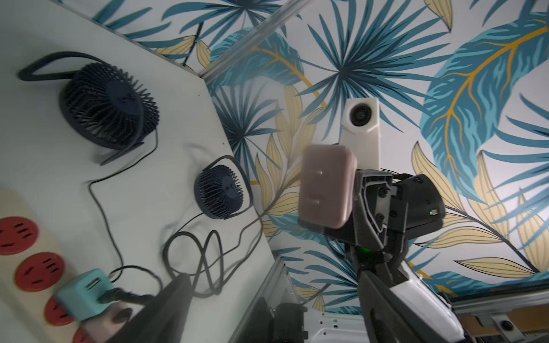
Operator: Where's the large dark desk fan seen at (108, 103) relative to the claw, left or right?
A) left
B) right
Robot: A
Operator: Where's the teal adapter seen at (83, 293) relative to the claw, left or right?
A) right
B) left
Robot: B
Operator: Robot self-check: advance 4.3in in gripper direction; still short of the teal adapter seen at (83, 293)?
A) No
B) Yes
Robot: A
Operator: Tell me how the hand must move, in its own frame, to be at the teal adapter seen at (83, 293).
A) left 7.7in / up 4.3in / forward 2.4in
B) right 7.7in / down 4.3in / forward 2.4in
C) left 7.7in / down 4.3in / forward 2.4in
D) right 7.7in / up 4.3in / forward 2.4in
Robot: C
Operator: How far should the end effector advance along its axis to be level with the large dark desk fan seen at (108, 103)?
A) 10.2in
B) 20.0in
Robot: A
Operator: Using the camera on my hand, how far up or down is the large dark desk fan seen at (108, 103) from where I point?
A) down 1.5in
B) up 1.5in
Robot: B
